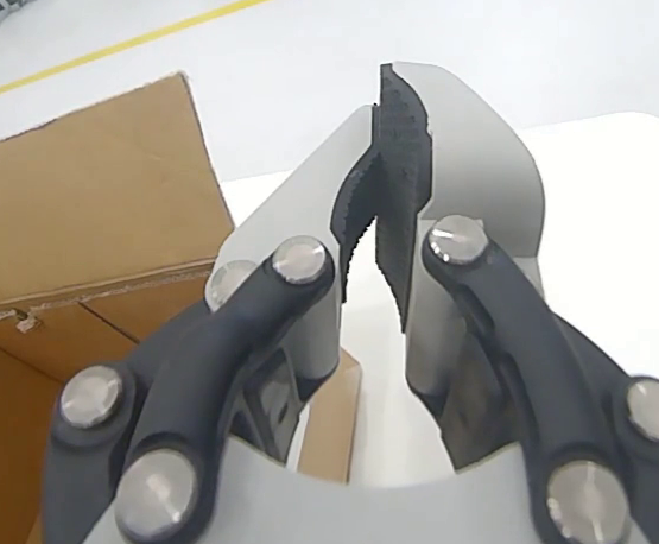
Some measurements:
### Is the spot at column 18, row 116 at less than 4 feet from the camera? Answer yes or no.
no

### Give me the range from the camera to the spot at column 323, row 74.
6.1 feet

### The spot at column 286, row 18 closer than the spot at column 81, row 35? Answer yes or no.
yes

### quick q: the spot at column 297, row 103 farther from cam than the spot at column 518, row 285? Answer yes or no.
yes

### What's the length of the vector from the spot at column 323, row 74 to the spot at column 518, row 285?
6.2 feet

